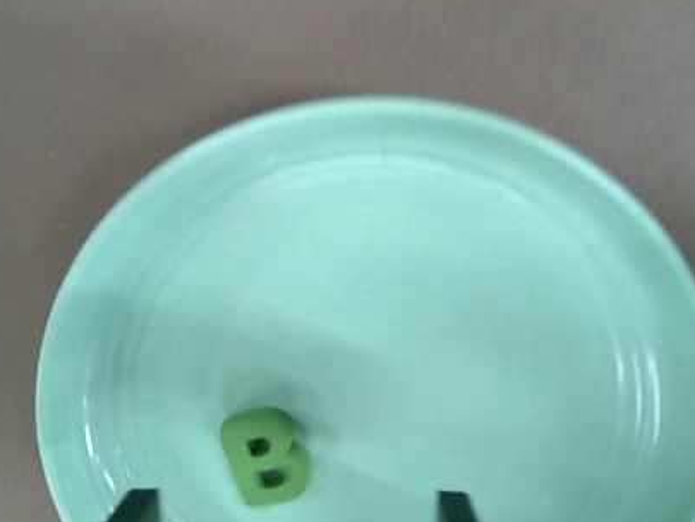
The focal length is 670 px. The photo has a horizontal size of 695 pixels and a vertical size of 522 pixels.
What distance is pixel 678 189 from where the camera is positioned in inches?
7.66

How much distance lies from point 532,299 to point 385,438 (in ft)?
0.21

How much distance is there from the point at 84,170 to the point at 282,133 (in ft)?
0.23

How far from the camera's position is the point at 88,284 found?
7.17 inches

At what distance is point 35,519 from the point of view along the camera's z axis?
232mm

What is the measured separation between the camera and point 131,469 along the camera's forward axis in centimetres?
21.2

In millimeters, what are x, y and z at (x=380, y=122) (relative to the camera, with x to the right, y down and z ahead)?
(8, -35, 171)

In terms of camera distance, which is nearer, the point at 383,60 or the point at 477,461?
the point at 383,60

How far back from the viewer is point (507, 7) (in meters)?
0.18

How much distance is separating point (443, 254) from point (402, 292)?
0.02 meters

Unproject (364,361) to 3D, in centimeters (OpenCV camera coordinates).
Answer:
(0.5, 3.1, 20.6)

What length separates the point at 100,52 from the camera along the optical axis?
19.1 centimetres

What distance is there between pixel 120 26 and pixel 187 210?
0.183ft

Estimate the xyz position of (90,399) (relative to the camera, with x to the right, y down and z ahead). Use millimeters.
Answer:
(-79, 42, 200)

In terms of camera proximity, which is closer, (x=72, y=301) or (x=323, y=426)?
(x=72, y=301)

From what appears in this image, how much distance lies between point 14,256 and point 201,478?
0.307 feet

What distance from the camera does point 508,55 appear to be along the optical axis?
0.19 meters

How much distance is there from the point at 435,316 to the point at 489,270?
2.1 cm

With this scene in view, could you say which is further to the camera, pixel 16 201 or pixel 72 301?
pixel 16 201

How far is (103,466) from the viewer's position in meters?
0.21

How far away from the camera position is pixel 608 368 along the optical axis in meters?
0.20
